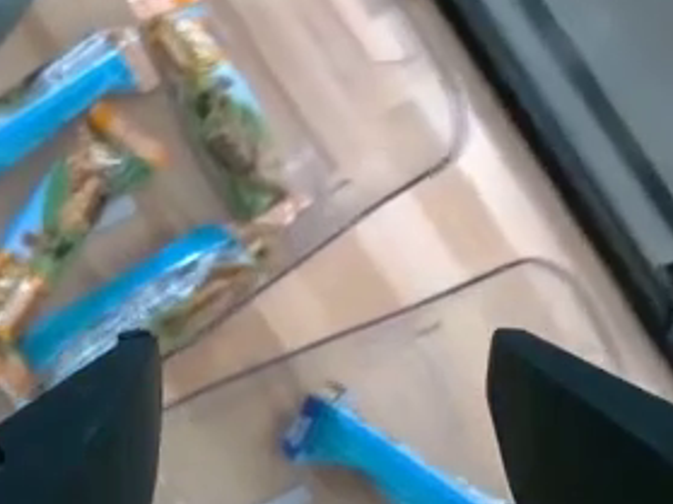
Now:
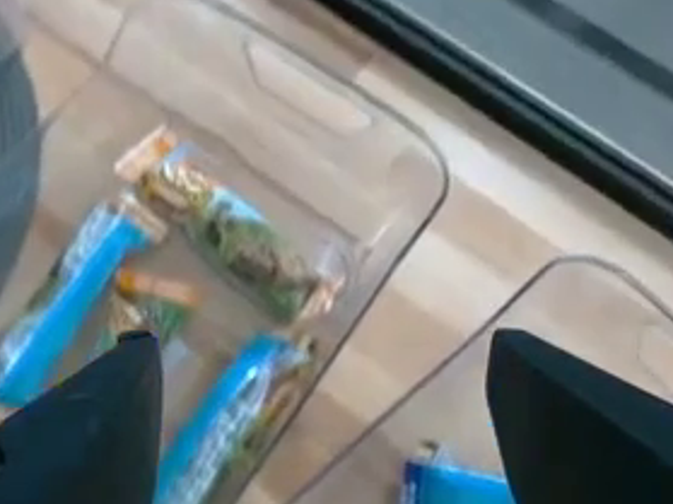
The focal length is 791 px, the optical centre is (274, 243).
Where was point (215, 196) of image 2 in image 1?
[219, 69]
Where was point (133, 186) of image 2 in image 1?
[140, 26]
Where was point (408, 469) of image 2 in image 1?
[309, 403]
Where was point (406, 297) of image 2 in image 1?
[360, 243]
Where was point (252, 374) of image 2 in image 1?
[192, 258]
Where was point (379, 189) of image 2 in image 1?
[374, 126]
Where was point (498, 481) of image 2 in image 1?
[385, 438]
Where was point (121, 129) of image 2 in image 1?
out of view
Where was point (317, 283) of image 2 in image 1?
[285, 194]
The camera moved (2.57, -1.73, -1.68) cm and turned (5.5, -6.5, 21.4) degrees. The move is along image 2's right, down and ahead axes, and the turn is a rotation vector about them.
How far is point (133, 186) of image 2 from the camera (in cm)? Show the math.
Match in image 1: (140, 26)
Lens distortion: small
Corrected for the turn = (140, 26) rotated by (-5.5, 6.5, -21.4) degrees = (177, 152)
Shift in x = 177 - 133 = 44 px
Pixels from centre = 177 - 274 = -97 px
Depth = (focal length * move right - pixels from centre * move ahead) / shift = (791 * 2.57 - (-97) * (-1.68)) / 44 = (2032.87 - 162.96) / 44 = 1869.91 / 44 = 42.5 cm
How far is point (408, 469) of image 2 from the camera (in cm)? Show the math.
Match in image 1: (309, 403)
Lens distortion: small
Corrected for the turn = (309, 403) rotated by (-5.5, 6.5, -21.4) degrees = (473, 443)
Shift in x = 473 - 408 = 65 px
Pixels from centre = 473 - 274 = 199 px
Depth = (focal length * move right - pixels from centre * move ahead) / shift = (791 * 2.57 - 199 * (-1.68)) / 65 = (2032.87 - (-334.32)) / 65 = 2367.19 / 65 = 36.4 cm
